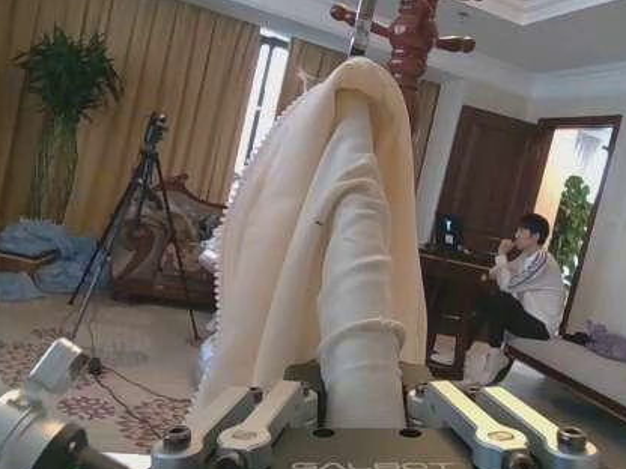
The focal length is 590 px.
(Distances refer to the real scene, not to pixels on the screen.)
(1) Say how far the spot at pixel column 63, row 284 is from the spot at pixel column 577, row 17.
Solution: roughly 3.55 m
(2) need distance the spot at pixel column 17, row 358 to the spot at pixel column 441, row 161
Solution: approx 3.58 m
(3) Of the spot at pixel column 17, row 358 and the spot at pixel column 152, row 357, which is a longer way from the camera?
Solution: That would be the spot at pixel column 152, row 357.
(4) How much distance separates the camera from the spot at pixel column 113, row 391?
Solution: 2.40 m.
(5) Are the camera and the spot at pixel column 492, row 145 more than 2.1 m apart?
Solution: Yep.
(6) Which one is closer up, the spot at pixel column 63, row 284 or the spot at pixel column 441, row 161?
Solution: Closer: the spot at pixel column 63, row 284
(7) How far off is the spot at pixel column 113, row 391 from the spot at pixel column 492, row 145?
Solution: It comes to 3.74 m.
